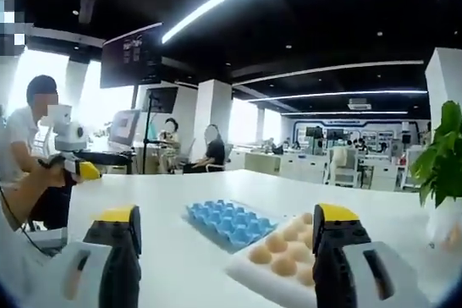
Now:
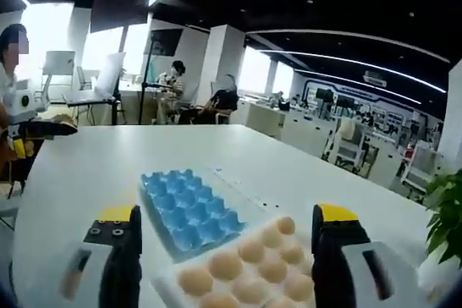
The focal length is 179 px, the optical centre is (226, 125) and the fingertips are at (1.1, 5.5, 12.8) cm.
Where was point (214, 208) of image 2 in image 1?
[251, 218]
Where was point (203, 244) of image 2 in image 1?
[253, 238]
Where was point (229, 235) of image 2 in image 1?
[269, 231]
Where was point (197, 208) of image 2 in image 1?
[239, 219]
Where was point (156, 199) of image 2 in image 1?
[206, 218]
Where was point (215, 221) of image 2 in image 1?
[255, 224]
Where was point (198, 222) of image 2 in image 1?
[244, 226]
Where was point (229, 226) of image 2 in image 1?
[267, 226]
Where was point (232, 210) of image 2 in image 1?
[264, 217]
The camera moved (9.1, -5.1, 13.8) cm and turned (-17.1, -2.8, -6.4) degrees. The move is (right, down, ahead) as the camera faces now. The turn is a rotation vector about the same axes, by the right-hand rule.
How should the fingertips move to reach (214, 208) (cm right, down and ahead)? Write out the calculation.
In image 1: (251, 218)
Lens distortion: too large to triangulate
Depth ≈ 33.9 cm
Right of the camera ≈ -2.5 cm
Down from the camera ≈ 17.1 cm
From the fingertips = (right, down, depth) - fingertips = (-2.5, 17.1, 33.9) - (1.1, 5.5, 12.8) = (-3.6, 11.6, 21.1) cm
Would closing now pinch that exact spot? no
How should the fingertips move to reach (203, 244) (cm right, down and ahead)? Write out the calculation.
In image 1: (253, 238)
Lens distortion: significant, but it mostly cancels in the depth
Without the rotation = (253, 238) rotated by (17.1, 2.8, 6.4) degrees = (250, 176)
Shift in y = 176 - 244 = -68 px
Pixels from centre = 176 - 125 = 51 px
Depth = (focal length × move down - pixels from centre × move ahead) / shift = (179 × (-5.1) - 51 × 13.8) / (-68) = (-912.9 - 703.8) / (-68) = -1616.7 / (-68) = 23.8 cm
Right of the camera ≈ -3.7 cm
Down from the camera ≈ 19.1 cm
From the fingertips = (right, down, depth) - fingertips = (-3.7, 19.1, 23.8) - (1.1, 5.5, 12.8) = (-4.8, 13.6, 11.0) cm
Would closing now pinch that exact spot? no
